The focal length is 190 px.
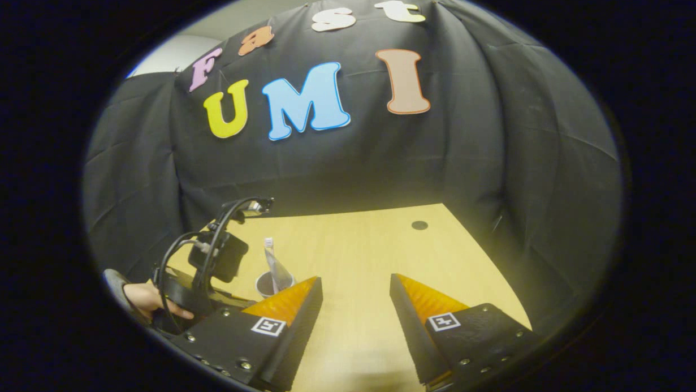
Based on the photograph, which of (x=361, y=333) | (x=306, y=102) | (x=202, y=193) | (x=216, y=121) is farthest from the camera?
(x=202, y=193)

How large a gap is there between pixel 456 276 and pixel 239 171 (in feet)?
3.11

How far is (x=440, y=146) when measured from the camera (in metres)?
0.57

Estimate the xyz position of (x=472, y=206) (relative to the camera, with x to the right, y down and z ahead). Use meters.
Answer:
(0.509, 0.046, 0.616)

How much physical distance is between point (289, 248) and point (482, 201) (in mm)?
755

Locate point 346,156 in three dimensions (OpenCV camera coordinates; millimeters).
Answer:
(-6, -159, 637)

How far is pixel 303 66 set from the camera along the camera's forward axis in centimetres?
52.0

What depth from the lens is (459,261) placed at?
0.35 metres

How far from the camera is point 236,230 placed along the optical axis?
0.68m

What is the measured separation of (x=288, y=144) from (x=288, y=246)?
0.44 meters

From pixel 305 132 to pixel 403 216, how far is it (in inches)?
19.76

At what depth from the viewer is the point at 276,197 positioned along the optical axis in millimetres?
775

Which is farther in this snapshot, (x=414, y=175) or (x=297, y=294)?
(x=414, y=175)

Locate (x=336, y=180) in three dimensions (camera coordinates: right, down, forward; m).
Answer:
(-0.043, -0.068, 0.682)

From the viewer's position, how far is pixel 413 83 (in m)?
0.48

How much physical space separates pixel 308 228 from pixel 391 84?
0.65 metres

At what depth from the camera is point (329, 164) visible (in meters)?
0.66

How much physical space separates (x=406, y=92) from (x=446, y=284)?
0.65 metres

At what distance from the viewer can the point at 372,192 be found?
677mm

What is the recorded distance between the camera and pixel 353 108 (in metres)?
0.56

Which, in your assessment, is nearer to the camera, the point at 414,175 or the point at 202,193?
the point at 414,175

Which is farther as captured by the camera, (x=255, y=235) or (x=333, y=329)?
(x=255, y=235)

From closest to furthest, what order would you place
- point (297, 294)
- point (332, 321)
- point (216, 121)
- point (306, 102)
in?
point (297, 294), point (332, 321), point (306, 102), point (216, 121)
